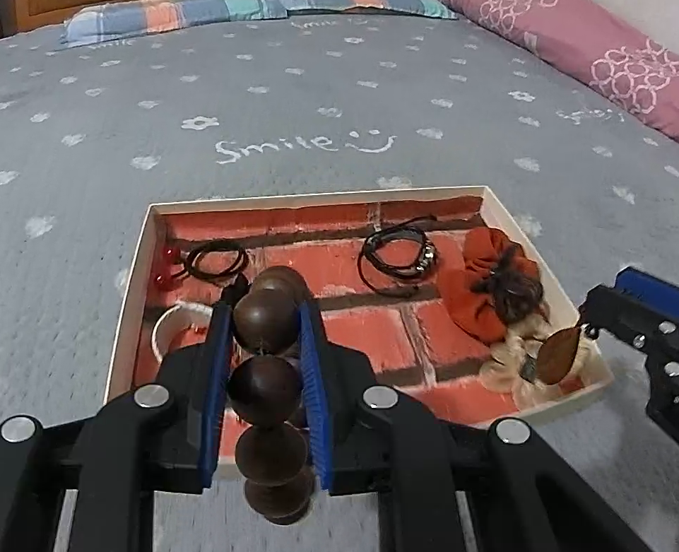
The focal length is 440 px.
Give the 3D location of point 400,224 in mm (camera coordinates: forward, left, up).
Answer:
(420, -60, 49)

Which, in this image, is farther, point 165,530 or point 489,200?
point 489,200

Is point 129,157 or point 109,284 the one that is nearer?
point 109,284

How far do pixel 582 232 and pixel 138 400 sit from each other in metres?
0.483

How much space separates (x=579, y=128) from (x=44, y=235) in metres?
0.808

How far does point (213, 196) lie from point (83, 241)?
0.145 metres

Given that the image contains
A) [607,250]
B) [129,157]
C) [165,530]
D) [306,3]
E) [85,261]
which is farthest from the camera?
[306,3]

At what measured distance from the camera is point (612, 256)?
0.409 m

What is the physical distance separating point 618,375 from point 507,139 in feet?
1.325

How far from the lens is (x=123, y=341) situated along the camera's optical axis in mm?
264

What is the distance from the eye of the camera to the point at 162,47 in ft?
2.954

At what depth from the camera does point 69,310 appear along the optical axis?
31.0cm

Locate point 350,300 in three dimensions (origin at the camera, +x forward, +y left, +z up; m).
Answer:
(0.347, -0.009, -0.020)

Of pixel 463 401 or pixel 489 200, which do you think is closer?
pixel 463 401

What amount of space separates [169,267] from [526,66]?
3.224 ft

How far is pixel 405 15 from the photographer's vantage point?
4.055 ft

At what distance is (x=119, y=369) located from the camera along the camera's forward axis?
249 millimetres

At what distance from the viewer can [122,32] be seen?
97.8 centimetres

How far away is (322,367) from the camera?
0.089 meters

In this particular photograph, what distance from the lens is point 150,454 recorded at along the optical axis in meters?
0.066

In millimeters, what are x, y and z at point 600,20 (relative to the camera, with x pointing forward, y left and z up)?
(865, -740, 624)

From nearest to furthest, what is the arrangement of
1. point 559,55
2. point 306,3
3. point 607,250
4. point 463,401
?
point 463,401 < point 607,250 < point 559,55 < point 306,3

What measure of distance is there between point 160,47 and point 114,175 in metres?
0.643
